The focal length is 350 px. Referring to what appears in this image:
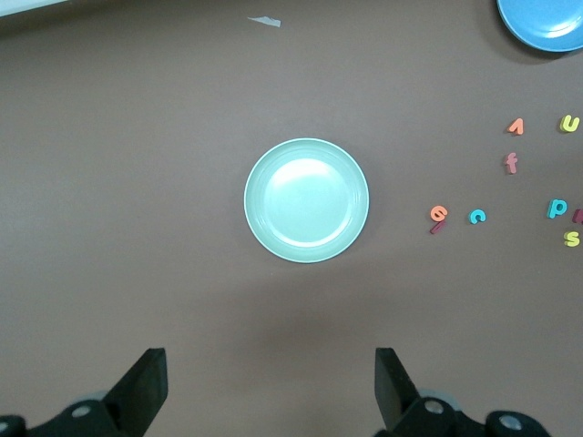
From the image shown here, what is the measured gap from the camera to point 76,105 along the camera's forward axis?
58.0 cm

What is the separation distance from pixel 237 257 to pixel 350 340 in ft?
0.785

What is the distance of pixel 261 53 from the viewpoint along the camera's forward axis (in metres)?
0.568

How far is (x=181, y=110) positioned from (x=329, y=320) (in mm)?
427

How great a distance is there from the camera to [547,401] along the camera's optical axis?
0.603m

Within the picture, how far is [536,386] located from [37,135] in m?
0.948

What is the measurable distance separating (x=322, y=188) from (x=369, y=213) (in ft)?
0.291

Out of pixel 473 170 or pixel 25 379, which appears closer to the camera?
pixel 473 170

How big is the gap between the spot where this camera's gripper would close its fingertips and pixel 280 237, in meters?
0.421

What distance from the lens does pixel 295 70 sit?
56.9 centimetres

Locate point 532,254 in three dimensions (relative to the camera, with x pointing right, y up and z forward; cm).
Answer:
(39.8, -5.3, 58.4)

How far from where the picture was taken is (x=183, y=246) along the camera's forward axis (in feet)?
1.951

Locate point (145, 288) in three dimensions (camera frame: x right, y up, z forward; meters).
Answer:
(-0.255, -0.112, 0.601)

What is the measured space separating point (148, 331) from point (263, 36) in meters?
0.531

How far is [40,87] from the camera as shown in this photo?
0.579 m

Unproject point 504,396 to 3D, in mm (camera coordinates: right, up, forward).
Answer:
(362, -301, 604)

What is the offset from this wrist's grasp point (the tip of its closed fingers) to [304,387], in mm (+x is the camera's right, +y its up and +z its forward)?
(28, -223, 444)

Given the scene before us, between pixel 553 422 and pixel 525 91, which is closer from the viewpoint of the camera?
pixel 525 91

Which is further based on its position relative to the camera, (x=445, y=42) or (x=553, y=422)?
(x=553, y=422)

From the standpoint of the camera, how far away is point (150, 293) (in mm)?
602

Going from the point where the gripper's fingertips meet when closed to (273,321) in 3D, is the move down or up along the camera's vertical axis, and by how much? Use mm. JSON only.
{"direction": "down", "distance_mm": 107}

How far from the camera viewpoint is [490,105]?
22.34 inches

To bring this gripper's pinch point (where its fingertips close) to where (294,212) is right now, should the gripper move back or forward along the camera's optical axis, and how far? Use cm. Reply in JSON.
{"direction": "forward", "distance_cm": 41.7}

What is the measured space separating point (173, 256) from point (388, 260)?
1.187ft

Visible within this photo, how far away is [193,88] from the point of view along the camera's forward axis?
1.885 ft
